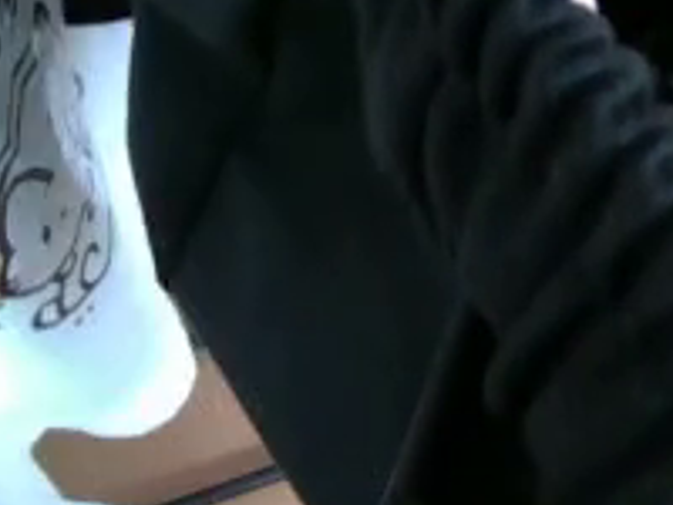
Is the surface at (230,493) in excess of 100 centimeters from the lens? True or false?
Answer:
True
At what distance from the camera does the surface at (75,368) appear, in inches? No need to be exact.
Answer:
27 inches
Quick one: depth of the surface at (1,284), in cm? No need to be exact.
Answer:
53 centimeters
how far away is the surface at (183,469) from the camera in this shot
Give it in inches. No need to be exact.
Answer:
48 inches
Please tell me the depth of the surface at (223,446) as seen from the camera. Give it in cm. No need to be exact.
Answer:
122 centimeters
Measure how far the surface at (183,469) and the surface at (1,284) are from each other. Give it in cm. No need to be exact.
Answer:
71 centimeters
